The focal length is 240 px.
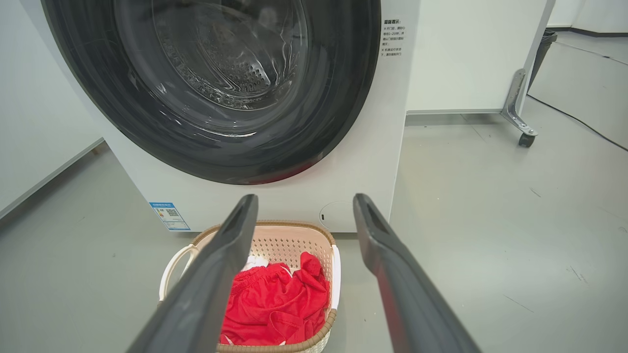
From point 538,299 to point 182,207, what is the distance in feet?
2.616

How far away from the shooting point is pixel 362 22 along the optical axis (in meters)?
0.298

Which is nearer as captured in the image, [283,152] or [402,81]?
[402,81]

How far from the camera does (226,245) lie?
0.267 ft

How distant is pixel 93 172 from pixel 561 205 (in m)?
1.803

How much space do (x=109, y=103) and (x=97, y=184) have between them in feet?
2.822

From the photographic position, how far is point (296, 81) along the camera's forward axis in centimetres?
37.6

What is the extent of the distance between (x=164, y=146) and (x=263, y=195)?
209 millimetres

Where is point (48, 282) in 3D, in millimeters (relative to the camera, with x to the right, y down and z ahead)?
(-758, 249, 642)

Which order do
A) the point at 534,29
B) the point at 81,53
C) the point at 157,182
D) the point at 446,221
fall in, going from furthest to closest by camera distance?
the point at 534,29 → the point at 446,221 → the point at 157,182 → the point at 81,53

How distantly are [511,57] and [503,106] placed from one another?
19.5 centimetres

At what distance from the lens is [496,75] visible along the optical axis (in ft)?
3.004

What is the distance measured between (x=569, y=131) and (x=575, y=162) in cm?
26.9

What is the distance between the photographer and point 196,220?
59.7cm

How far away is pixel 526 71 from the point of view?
89.9 cm

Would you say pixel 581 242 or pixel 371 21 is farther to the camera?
pixel 581 242

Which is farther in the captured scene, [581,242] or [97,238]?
[97,238]

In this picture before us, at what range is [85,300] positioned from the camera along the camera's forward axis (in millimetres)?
588

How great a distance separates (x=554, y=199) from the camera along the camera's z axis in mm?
673

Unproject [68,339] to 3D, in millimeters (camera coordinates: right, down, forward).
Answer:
(-558, 327, 509)

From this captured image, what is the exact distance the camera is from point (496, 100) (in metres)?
0.975

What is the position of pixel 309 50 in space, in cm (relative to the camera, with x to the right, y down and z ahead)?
(-0.8, -20.6, 34.1)

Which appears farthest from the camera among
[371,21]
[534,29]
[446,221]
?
[534,29]
